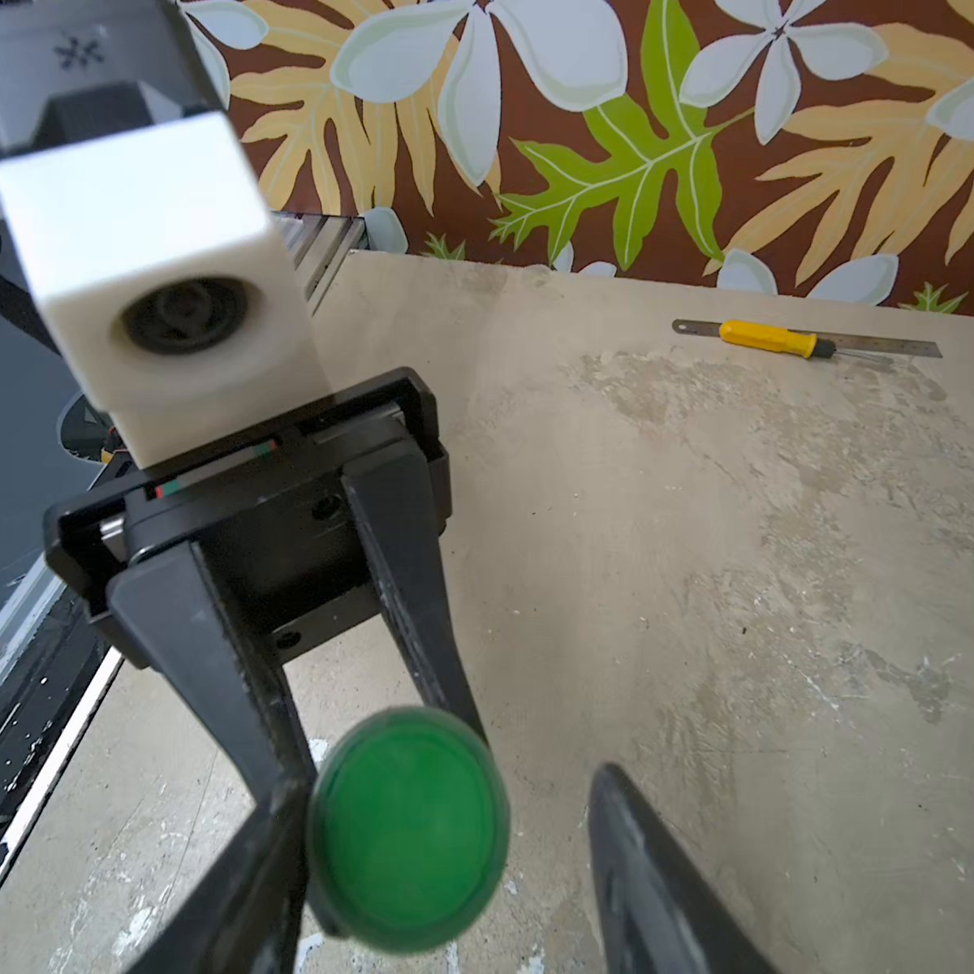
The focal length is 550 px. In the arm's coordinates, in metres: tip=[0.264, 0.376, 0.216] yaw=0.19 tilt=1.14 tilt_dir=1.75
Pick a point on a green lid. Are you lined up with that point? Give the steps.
Green lid: pixel (409, 809)
Where the gripper would land if it went straight down: (450, 798)
Offset right in the image ≈ -0.007 m
Offset up in the image ≈ -0.004 m
Image right, in the arm's axes = (cos(yaw), sin(yaw)) = (cos(0.19), sin(0.19)) = (0.982, 0.189)
Image up, in the arm's axes = (-sin(yaw), cos(yaw)) = (-0.189, 0.982)
Move = offset right × image right + offset up × image up = -0.007 × (0.982, 0.189) + (-0.004) × (-0.189, 0.982) = (-0.006, -0.005) m
Goal = tip + move = (0.264, 0.376) + (-0.006, -0.005) = (0.258, 0.371) m
Length of the move = √((-0.006)² + (-0.005)²) = 0.008 m
Lined up (within 0.02 m)? 0.008 < 0.02, so yes
